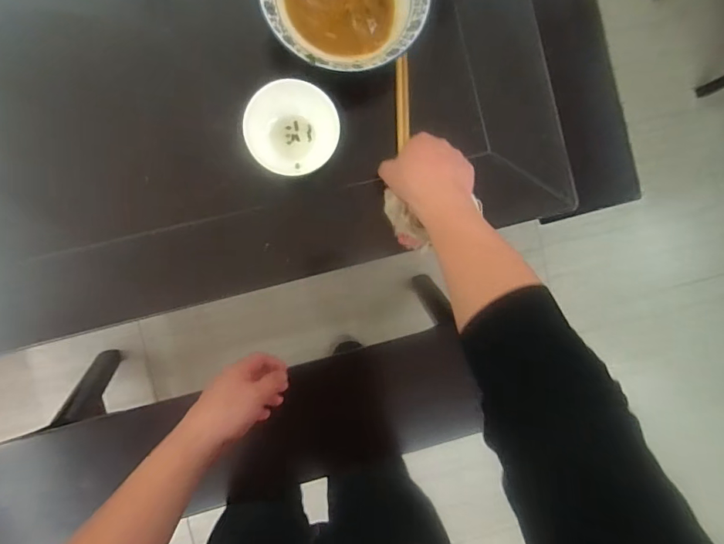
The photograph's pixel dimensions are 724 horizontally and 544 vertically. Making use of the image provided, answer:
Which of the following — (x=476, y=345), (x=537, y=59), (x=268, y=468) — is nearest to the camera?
(x=476, y=345)

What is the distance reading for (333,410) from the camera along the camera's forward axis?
110.4cm

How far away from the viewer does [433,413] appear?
1.03 metres

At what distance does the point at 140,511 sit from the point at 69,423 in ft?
2.44

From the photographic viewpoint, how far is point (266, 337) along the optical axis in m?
1.40

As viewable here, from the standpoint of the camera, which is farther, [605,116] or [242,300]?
[242,300]

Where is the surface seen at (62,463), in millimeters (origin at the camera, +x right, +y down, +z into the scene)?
(-621, 397, 971)

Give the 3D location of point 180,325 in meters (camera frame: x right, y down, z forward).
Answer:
(-0.522, 0.154, 1.342)

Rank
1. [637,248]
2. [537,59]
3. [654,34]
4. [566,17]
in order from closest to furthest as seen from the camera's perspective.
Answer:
1. [537,59]
2. [566,17]
3. [654,34]
4. [637,248]

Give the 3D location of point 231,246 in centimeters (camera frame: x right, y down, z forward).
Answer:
(-16.8, -3.2, 60.0)

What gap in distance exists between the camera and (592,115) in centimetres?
95.9

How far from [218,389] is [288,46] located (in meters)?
0.39

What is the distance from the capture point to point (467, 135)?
0.64 meters

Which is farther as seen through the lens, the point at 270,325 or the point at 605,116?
the point at 270,325

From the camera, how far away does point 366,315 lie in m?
1.36

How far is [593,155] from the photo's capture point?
98.0 centimetres

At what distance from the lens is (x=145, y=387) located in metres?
1.28

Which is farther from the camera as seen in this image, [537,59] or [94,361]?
[94,361]

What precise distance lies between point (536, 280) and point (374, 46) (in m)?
0.35

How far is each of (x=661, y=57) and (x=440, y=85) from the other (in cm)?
128.4

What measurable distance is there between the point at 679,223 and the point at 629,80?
534 millimetres

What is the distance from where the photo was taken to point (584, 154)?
986 millimetres

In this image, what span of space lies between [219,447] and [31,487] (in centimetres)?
75.5
